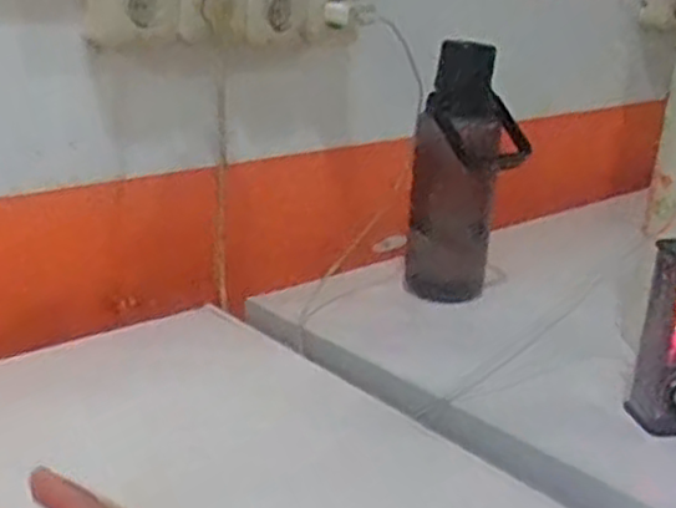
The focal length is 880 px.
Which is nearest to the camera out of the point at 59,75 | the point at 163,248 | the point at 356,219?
the point at 59,75

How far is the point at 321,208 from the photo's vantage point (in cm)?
100.3

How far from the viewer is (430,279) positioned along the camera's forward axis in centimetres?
102.0

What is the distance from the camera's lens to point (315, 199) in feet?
3.27

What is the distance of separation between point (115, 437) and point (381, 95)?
1.661 ft

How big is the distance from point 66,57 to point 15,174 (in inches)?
4.76

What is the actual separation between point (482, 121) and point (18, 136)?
45.8 cm

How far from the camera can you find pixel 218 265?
0.94 meters

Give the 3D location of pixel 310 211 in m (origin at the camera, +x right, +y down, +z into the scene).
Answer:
(-0.031, -0.049, 1.003)

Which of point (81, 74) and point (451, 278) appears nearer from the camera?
point (81, 74)

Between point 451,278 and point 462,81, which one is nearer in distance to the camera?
point 462,81

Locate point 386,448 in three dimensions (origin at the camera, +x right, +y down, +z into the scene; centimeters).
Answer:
(3.9, 15.6, 70.3)

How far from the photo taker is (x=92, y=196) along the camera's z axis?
2.878 feet

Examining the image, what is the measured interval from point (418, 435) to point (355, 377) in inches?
4.99

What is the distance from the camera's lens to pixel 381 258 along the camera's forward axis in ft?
3.42

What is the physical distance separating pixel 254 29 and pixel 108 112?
0.17m

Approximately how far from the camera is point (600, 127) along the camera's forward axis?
1.21 metres

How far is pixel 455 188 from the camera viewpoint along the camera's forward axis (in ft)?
3.06

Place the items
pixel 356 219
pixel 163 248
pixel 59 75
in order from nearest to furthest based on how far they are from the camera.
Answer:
1. pixel 59 75
2. pixel 163 248
3. pixel 356 219

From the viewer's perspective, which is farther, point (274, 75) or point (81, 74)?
point (274, 75)

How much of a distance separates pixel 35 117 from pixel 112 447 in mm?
332

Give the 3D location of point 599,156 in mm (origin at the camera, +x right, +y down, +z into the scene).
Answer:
(360, -134, 1224)

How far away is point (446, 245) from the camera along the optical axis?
98.2 centimetres
